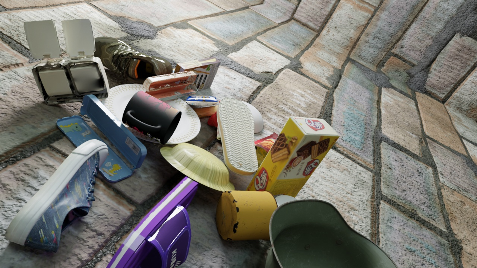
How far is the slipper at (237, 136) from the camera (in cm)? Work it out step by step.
Edges: (233, 98), (240, 174)
Physical span across the line of sight ≈ 19.0 cm
Span in the image = √((240 − 233)² + (174 − 98)²) = 76 px
Focal length ≈ 340 px
Depth = focal length × physical span ÷ span in the image = 340 × 19.0 ÷ 76 = 85.0 cm
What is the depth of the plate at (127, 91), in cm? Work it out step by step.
Edges: (105, 98), (199, 132)
Physical span across the line of sight ≈ 24.7 cm
Span in the image = √((199 − 105)² + (132 − 98)²) = 100 px
Depth = focal length × physical span ÷ span in the image = 340 × 24.7 ÷ 100 = 84.0 cm
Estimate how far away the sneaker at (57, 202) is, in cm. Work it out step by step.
Edges: (106, 145), (23, 245)
Physical span across the line of sight ≈ 22.2 cm
Span in the image = √((106 − 23)² + (245 − 145)²) = 130 px
Depth = focal length × physical span ÷ span in the image = 340 × 22.2 ÷ 130 = 58.1 cm
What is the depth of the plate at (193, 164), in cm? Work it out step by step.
Edges: (160, 148), (234, 189)
Physical span across the line of sight ≈ 18.6 cm
Span in the image = √((234 − 160)² + (189 − 148)²) = 85 px
Depth = focal length × physical span ÷ span in the image = 340 × 18.6 ÷ 85 = 74.4 cm
